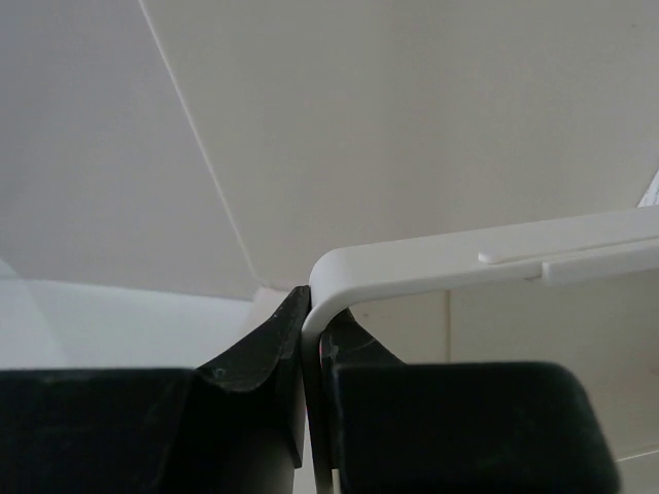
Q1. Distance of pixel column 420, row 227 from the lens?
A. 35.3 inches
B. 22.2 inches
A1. B

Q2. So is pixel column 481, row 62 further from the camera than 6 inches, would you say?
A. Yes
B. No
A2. A

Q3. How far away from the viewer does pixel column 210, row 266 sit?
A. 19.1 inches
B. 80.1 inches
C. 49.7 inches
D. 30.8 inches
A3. D

